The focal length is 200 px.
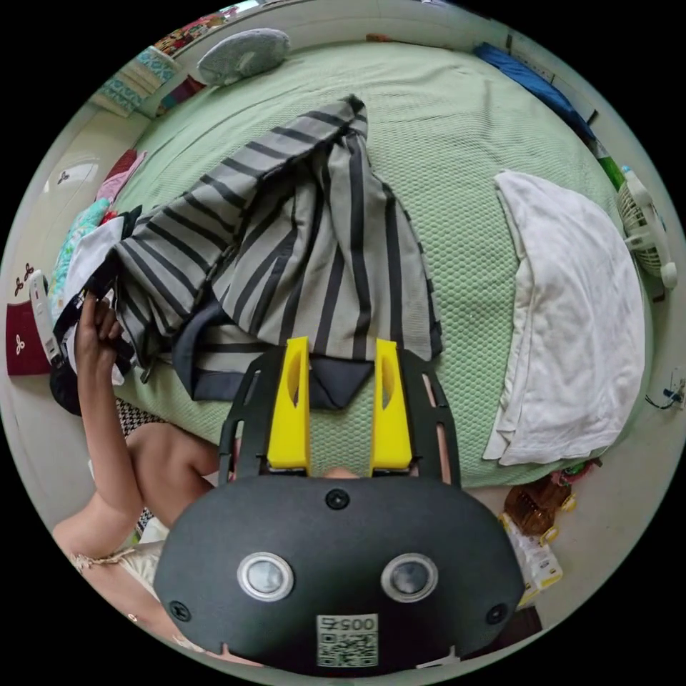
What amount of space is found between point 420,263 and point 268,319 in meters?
0.16

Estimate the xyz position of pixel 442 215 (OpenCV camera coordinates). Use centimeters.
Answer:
(10.5, -14.4, 17.4)

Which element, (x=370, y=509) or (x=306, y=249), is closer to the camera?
(x=370, y=509)

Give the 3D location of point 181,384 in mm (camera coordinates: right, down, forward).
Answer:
(-271, 59, 259)

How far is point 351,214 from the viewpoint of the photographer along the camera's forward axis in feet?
0.54

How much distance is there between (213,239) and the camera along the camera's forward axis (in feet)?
0.65

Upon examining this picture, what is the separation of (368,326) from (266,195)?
0.615ft

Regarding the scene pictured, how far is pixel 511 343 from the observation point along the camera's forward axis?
18.0 cm

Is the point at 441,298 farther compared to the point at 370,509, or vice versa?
the point at 441,298

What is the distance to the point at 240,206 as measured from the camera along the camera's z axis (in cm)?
17.2

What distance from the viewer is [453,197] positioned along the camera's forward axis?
0.559ft

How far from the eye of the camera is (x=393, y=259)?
17.9 centimetres

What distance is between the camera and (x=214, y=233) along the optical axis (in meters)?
0.19

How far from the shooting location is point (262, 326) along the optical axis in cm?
19.5

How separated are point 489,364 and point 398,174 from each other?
0.794 feet

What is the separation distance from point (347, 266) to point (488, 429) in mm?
242

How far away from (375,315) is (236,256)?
17.8cm

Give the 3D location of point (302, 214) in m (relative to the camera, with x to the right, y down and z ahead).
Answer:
(-0.045, -0.138, 0.177)

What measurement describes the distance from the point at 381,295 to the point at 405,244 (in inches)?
2.41

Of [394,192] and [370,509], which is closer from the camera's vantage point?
[370,509]

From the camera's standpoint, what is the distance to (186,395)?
26.3 centimetres
